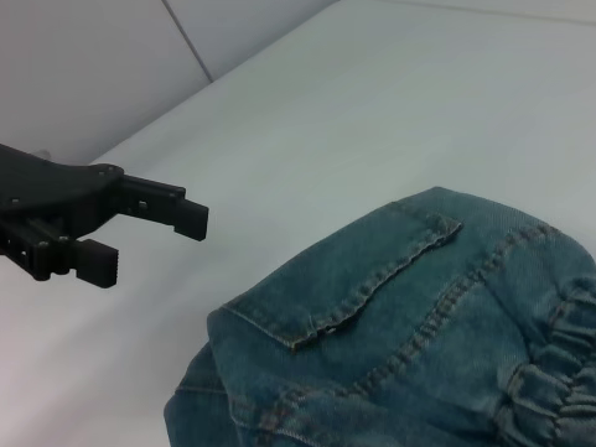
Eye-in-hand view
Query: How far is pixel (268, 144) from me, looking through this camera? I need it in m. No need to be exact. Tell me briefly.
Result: 0.68 m, roughly.
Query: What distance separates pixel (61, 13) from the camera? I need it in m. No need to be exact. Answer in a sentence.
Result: It's about 0.78 m away.
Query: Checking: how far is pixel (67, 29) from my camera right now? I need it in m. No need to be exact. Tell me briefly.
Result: Roughly 0.78 m from the viewpoint.
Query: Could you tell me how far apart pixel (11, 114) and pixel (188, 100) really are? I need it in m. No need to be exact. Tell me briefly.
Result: Around 0.19 m, point to point.
